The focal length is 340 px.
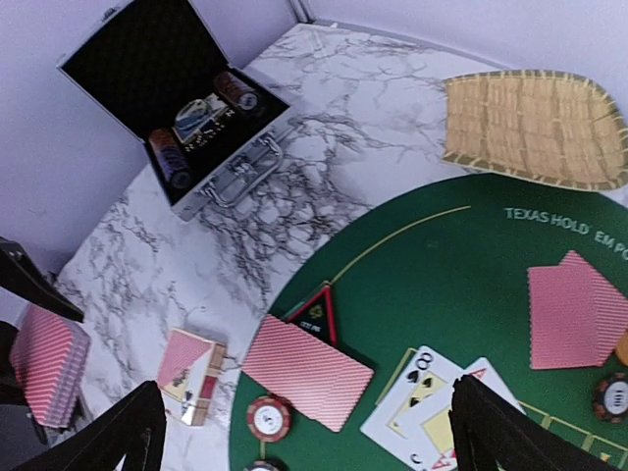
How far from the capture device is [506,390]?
8.41 inches

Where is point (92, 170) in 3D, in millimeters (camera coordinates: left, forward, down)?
(378, 512, -112)

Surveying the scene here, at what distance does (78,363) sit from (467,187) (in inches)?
13.69

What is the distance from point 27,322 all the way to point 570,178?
1.502 feet

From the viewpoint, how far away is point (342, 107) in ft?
1.380

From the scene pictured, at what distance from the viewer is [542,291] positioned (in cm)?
23.5

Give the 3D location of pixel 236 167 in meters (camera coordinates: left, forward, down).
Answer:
(0.084, 0.403, -0.081)

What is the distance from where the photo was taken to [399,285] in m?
0.289

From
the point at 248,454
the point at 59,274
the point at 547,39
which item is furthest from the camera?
the point at 59,274

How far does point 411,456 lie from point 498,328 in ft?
0.411

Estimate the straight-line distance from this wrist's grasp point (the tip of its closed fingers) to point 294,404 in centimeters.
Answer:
20.2

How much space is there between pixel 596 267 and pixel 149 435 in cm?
33.5

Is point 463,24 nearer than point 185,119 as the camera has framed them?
Yes

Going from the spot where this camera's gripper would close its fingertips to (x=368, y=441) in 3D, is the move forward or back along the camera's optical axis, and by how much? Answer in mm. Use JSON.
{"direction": "forward", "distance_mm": 142}

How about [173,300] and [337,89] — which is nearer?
[173,300]

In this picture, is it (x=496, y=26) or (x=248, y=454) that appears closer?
(x=248, y=454)

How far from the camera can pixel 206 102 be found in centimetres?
50.3

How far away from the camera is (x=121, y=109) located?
45.4 cm

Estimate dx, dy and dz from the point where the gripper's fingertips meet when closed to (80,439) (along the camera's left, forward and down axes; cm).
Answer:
(5.4, -3.7, -0.4)

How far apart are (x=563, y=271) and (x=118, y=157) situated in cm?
66.0

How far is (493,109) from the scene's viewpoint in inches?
12.44

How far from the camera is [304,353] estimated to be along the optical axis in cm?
28.3

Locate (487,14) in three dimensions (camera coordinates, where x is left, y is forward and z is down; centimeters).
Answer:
(-23.4, 32.9, -28.2)

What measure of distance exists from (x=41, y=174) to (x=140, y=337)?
13.44 inches

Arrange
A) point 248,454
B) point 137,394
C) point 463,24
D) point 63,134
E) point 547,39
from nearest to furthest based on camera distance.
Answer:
1. point 137,394
2. point 248,454
3. point 547,39
4. point 463,24
5. point 63,134

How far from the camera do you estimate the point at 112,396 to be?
347 millimetres

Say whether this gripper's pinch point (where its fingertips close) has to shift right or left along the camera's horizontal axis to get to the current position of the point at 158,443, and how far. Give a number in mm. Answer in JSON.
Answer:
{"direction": "left", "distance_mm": 47}
